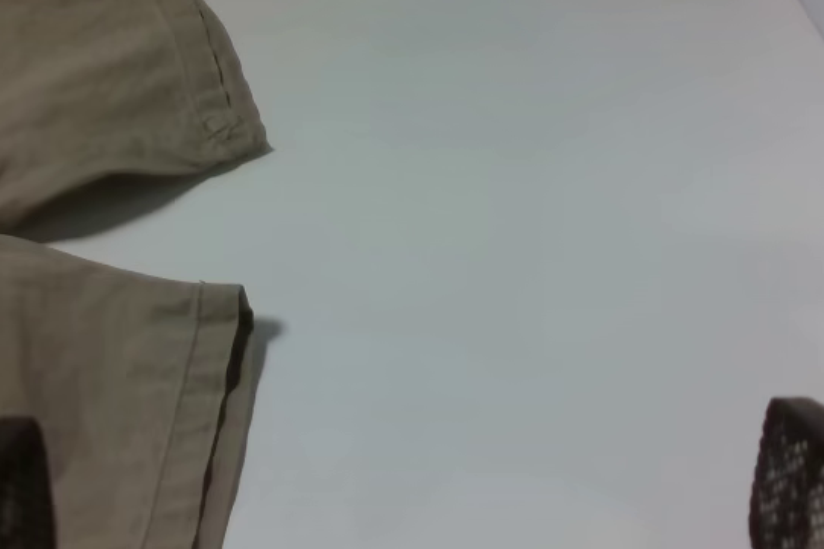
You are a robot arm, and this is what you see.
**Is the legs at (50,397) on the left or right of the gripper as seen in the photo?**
Left

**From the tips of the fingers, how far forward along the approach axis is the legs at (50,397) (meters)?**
0.264 metres

